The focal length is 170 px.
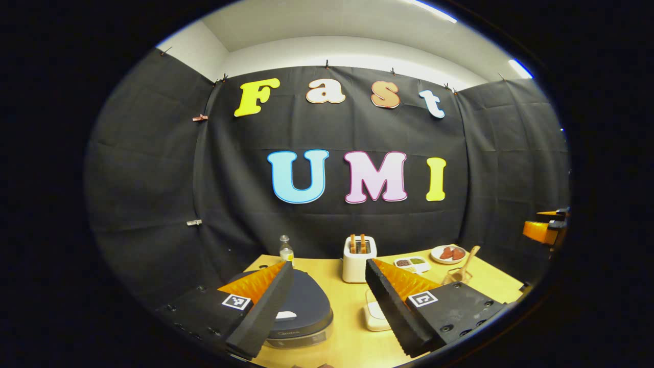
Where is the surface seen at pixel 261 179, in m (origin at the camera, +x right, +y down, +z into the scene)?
(-0.345, -0.045, 0.818)

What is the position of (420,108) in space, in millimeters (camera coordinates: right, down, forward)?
(595, -563, 793)

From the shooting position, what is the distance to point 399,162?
0.81 m

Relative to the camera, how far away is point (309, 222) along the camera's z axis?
807mm

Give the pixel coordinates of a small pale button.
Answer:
(286,315)

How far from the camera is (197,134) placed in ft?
2.48

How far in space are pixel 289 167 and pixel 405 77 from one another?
1097 millimetres

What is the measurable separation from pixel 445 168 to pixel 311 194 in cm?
79.1

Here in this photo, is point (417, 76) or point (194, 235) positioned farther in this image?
point (417, 76)

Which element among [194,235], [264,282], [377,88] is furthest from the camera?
[377,88]

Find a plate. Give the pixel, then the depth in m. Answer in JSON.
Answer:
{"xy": [447, 253], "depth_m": 0.591}

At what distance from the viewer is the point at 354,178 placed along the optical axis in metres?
0.82

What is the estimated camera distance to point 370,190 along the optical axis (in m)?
0.81

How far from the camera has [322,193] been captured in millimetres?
817

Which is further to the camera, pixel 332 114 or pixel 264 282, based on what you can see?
pixel 332 114

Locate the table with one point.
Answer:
(352, 347)

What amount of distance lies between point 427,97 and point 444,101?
0.605ft

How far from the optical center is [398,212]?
79.9 centimetres

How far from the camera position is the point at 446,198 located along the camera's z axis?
2.491ft

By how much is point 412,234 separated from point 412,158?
47.4cm
